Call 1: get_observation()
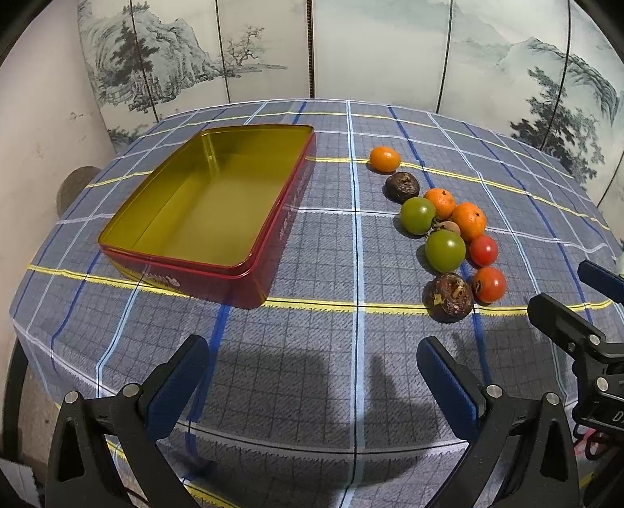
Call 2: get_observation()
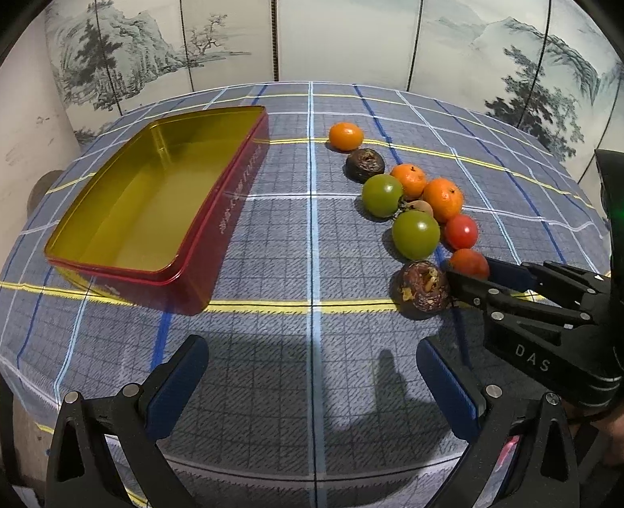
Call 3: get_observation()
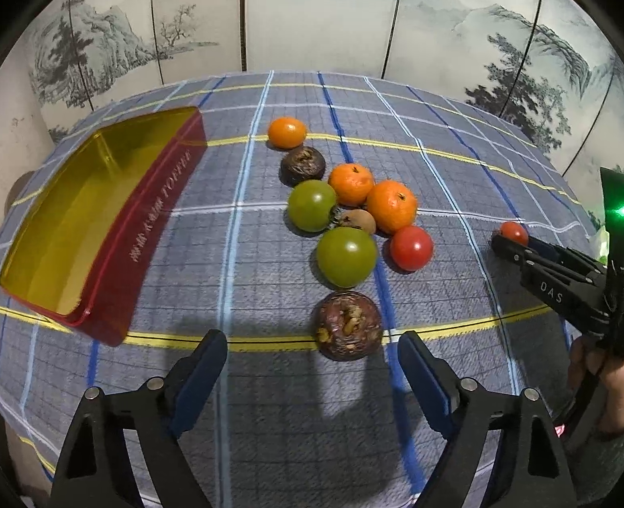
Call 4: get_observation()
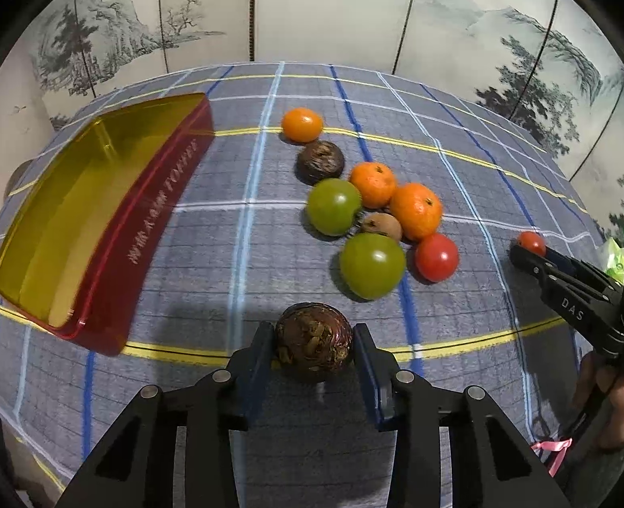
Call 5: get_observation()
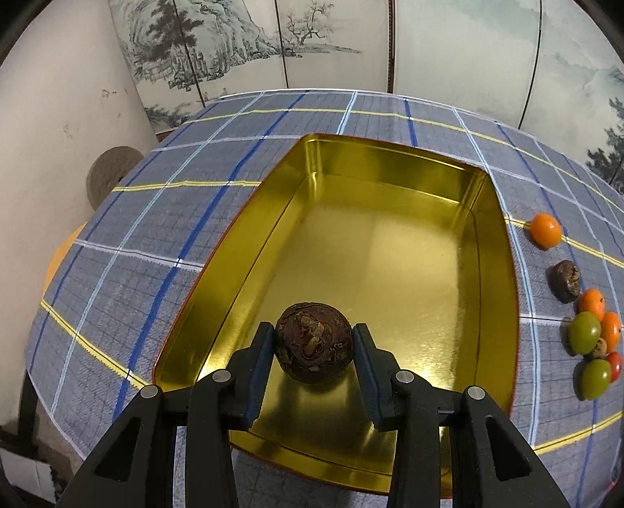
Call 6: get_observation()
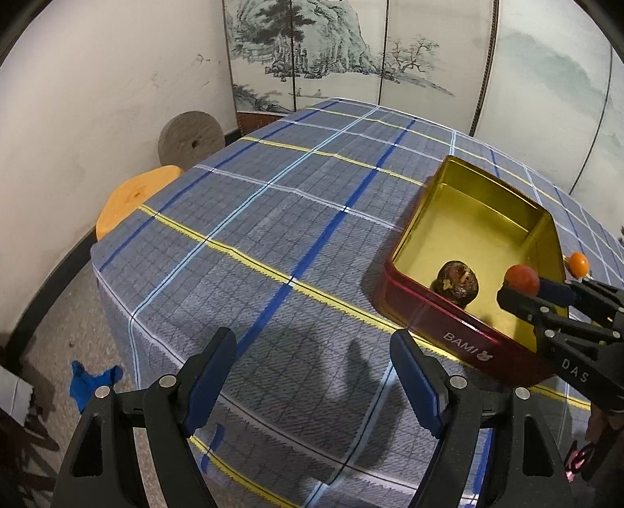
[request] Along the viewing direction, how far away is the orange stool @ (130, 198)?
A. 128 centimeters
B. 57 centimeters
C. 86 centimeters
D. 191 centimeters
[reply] B
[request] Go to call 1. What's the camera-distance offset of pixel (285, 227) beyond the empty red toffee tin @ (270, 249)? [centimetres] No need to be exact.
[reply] 3 centimeters.
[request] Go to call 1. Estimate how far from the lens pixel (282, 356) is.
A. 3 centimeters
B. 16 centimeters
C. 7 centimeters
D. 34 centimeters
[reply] B
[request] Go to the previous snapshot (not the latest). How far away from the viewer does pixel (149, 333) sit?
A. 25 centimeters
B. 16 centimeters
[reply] B
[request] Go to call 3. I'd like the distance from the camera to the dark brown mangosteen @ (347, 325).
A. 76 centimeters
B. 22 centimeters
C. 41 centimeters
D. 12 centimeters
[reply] D
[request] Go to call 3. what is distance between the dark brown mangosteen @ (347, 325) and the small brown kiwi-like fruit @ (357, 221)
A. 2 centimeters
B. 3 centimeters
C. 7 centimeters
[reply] C
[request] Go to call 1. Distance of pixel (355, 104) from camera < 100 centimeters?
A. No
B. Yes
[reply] B
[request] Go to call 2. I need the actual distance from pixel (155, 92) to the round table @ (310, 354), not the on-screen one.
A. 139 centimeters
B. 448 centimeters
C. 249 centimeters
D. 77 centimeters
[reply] A
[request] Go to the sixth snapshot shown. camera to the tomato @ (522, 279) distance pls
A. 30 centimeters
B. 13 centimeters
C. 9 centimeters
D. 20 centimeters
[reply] B
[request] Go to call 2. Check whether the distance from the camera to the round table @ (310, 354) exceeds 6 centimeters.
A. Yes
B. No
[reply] A
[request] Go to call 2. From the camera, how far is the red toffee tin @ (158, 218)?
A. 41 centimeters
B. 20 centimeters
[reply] B
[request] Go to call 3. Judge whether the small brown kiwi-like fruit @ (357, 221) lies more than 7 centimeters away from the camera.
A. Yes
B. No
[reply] A
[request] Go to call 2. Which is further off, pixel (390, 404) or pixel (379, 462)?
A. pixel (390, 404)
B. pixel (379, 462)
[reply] A
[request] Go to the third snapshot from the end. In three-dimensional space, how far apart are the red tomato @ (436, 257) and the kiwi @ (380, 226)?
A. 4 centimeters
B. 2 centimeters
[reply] A
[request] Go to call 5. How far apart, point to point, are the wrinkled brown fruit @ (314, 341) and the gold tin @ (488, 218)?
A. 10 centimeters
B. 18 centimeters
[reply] B
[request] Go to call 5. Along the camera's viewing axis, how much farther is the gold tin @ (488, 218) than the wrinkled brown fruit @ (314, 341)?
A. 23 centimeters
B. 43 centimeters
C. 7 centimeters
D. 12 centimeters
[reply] C
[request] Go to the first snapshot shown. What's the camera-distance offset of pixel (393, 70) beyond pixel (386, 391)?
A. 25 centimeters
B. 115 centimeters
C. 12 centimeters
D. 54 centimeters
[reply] D
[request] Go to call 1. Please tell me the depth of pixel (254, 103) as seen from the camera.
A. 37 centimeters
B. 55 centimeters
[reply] B
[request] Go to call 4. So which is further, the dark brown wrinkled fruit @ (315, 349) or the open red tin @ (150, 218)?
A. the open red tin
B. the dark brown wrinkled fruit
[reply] A
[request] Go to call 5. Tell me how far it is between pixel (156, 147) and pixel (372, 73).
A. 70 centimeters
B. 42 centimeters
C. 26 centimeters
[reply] A
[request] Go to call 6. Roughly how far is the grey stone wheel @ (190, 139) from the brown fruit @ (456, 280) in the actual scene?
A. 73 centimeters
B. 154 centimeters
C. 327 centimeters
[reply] B
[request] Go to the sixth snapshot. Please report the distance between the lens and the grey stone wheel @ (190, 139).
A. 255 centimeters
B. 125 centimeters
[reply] B
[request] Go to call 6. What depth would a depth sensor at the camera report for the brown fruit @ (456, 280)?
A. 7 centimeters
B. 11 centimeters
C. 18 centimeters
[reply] C
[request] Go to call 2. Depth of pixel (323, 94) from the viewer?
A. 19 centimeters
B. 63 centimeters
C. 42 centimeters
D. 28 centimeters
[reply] C
